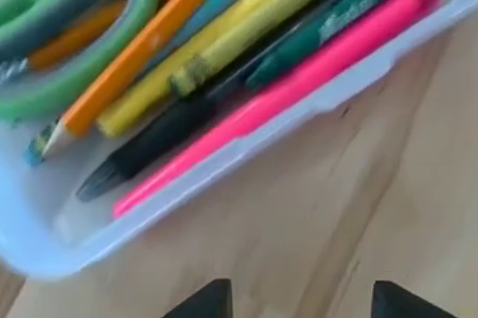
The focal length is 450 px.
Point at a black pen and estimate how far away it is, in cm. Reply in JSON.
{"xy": [223, 95], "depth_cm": 15.5}
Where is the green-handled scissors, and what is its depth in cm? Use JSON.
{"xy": [43, 0], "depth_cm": 15.0}
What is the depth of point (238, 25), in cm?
14.9
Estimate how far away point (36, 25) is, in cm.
15.1
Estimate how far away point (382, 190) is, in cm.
16.8
